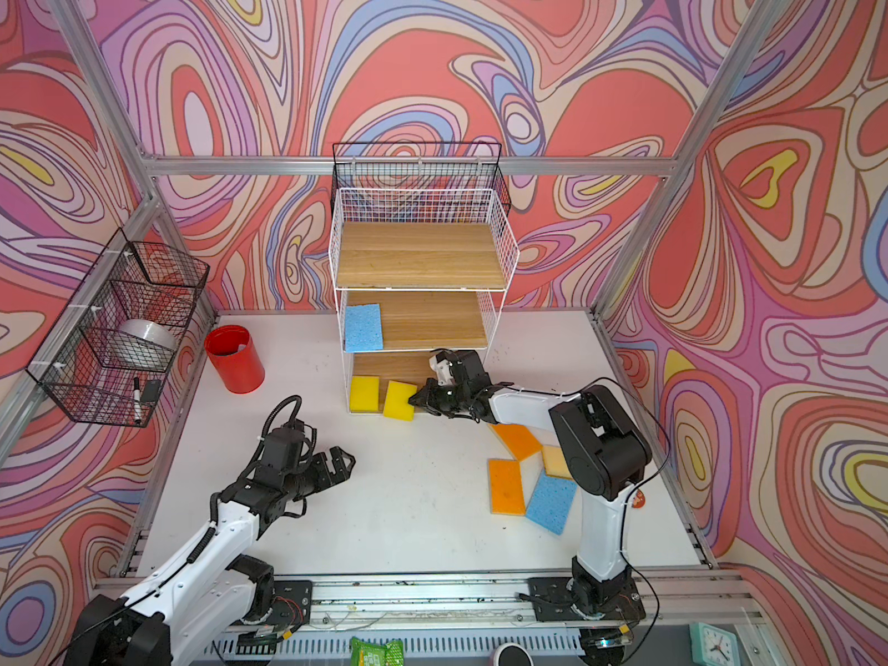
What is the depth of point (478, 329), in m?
0.851
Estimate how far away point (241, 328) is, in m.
1.001
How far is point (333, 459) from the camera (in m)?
0.764
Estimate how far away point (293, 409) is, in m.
0.746
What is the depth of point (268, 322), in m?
1.283
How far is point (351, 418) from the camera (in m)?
1.002
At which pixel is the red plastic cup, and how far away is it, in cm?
(233, 355), 94.0 cm
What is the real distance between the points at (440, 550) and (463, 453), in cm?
22.1
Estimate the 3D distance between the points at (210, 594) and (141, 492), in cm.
47.1
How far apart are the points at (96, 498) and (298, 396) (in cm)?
45.3
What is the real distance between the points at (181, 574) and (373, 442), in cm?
55.2
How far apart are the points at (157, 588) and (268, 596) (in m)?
0.274
